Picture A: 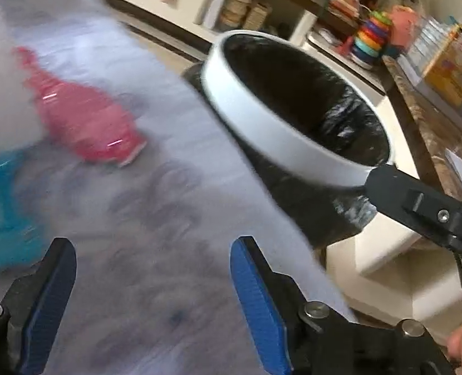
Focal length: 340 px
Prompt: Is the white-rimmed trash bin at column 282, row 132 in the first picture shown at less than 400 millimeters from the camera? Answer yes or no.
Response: yes

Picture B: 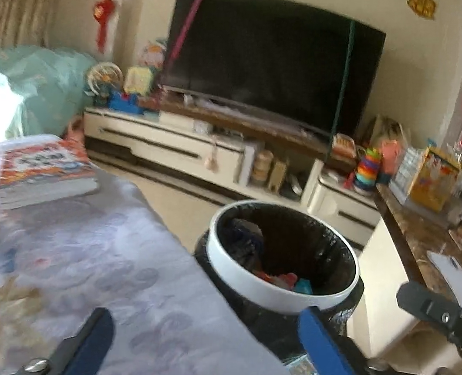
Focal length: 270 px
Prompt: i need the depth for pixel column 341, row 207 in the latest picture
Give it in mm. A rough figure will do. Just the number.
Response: 1249

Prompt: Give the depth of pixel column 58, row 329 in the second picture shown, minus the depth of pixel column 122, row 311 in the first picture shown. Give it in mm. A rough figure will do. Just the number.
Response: 30

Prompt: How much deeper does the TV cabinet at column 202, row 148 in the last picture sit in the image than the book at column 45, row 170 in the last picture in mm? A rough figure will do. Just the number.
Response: 1070

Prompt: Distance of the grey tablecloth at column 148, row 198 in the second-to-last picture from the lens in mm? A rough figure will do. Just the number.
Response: 166

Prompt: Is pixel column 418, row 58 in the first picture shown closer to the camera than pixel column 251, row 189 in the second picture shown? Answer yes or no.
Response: yes

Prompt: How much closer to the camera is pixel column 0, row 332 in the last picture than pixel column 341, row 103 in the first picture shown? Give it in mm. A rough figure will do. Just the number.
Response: 246

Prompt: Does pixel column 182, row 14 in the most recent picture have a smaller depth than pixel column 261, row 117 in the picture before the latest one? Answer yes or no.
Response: no

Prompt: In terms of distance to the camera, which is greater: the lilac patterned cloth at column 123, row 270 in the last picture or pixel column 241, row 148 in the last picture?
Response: pixel column 241, row 148 in the last picture

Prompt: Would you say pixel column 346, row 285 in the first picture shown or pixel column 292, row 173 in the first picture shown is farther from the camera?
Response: pixel column 346, row 285 in the first picture shown

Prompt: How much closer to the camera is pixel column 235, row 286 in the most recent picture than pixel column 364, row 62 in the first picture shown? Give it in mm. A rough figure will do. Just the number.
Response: 933

